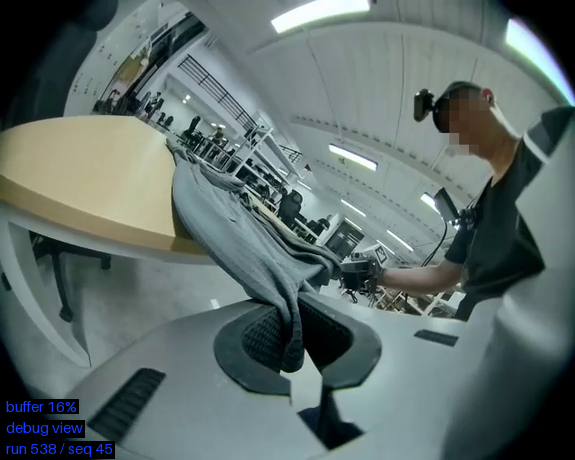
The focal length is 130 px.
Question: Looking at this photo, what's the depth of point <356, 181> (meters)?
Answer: 3.96

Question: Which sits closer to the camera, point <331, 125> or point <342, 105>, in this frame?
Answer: point <342, 105>

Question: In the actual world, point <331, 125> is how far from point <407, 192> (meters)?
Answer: 2.31

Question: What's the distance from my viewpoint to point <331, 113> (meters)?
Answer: 2.20

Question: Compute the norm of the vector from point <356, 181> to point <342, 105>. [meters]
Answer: 2.53

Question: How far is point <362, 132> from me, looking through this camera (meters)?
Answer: 2.11

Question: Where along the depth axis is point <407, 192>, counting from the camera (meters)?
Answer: 2.50

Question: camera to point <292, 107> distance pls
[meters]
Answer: 2.72

